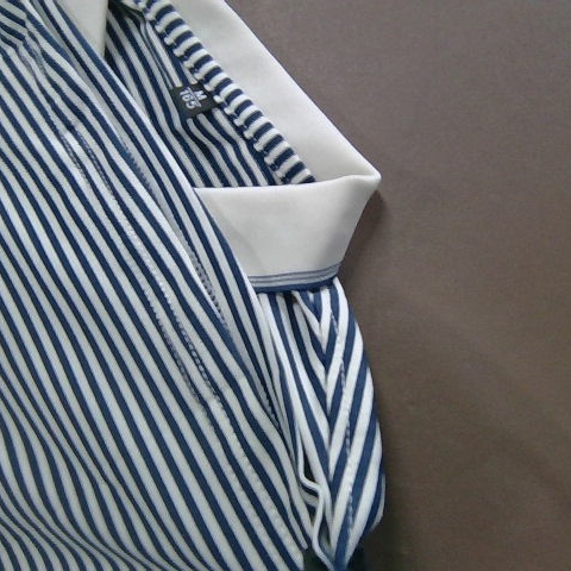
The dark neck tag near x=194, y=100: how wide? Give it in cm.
1.3 cm
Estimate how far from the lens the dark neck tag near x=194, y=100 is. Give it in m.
0.223 m
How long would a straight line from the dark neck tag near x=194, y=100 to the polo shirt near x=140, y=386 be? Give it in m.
0.115 m
